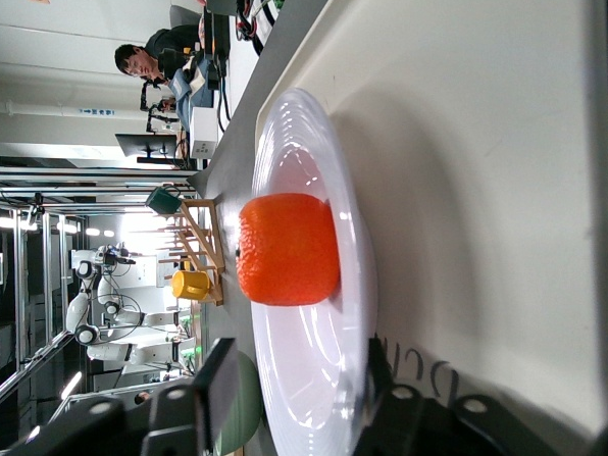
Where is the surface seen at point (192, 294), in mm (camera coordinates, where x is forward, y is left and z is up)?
(938, 262, -156)

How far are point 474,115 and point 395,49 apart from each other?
0.066m

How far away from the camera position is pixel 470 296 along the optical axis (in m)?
0.128

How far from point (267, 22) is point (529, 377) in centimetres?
44.9

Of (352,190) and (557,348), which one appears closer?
(557,348)

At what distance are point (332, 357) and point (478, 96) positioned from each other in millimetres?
170

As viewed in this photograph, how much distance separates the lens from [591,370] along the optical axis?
88 mm

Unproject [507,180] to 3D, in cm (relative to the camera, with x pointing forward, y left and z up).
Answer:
(11.2, -5.9, 1.4)

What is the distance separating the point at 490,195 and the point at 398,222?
55mm

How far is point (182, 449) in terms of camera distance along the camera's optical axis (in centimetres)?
9.0

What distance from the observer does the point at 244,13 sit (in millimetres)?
501

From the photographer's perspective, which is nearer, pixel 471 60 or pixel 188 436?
pixel 188 436

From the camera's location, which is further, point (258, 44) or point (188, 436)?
point (258, 44)

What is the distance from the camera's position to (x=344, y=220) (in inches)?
5.57

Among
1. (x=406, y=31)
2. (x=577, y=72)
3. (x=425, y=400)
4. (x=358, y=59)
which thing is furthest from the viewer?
(x=358, y=59)

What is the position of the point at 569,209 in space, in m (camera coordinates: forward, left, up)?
(0.092, -0.064, 0.004)

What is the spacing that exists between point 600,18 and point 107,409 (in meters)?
0.161

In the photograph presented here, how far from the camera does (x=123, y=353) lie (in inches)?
98.13

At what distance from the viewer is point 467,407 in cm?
10.6

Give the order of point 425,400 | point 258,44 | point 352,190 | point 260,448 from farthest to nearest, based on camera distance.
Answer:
point 260,448 > point 258,44 > point 352,190 > point 425,400

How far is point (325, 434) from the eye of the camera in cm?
19.5

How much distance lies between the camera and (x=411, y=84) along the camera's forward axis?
0.160m

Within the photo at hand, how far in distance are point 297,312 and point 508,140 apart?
0.218 m
